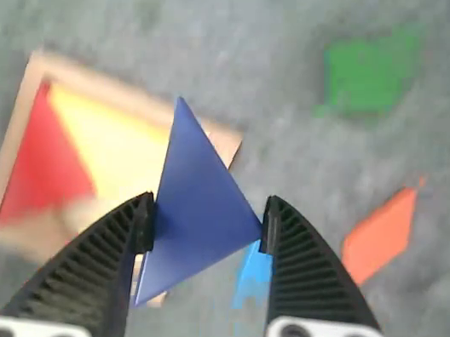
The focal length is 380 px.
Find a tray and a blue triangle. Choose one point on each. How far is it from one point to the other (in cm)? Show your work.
Tray: at (112, 88), depth ≈ 20.8 cm
Blue triangle: at (192, 171), depth ≈ 12.3 cm
Gap in the image plane ≈ 5.9 cm
Depth gap = 20.8 − 12.3 = 8.5 cm
Straight-line distance = √(gap in the image plane² + depth gap²) = √(5.9² + 8.5²) = 10.3 cm
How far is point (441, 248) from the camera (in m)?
0.231
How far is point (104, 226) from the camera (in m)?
0.107
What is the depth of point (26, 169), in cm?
22.2
